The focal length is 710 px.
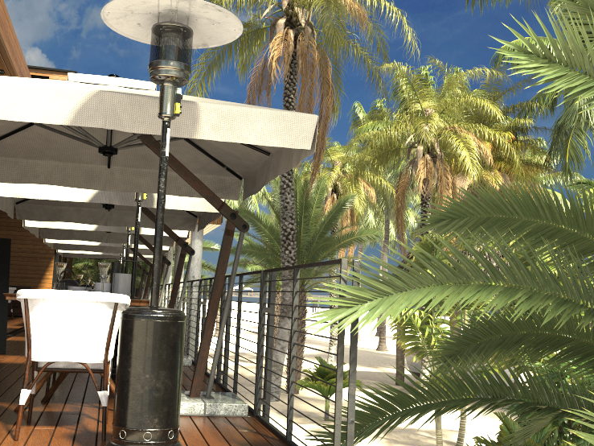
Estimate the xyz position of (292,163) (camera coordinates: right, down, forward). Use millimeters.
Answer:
(-33, -390, 4699)

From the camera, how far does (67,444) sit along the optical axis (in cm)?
362

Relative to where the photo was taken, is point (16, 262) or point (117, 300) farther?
point (16, 262)

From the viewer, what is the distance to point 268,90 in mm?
20386

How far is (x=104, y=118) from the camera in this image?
3841mm

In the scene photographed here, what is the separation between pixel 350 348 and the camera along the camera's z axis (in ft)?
10.5

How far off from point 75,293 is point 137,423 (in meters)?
0.89

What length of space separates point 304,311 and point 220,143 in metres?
15.0

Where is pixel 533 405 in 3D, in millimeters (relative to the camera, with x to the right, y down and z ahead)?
(1114, 859, 3400)

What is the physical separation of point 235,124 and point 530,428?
3.07 m

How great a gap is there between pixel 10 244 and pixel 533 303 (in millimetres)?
7332

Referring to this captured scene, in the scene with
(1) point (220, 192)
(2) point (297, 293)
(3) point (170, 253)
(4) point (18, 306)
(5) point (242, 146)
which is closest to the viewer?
(2) point (297, 293)

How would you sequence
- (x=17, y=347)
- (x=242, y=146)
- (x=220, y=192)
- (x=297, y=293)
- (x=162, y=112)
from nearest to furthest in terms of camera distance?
(x=162, y=112)
(x=297, y=293)
(x=242, y=146)
(x=220, y=192)
(x=17, y=347)

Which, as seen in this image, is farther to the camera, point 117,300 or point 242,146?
point 242,146

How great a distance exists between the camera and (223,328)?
5.08 m

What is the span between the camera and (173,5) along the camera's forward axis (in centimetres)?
339

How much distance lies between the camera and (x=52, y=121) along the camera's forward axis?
3.77m

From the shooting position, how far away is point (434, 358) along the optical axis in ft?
17.2

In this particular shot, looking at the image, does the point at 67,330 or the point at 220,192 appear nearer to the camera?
the point at 67,330

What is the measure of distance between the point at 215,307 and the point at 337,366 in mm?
2022

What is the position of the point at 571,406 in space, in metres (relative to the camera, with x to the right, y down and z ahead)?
(1.36, 0.91, 3.57)

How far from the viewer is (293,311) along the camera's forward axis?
4.02 metres

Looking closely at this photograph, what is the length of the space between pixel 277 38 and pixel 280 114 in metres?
14.8
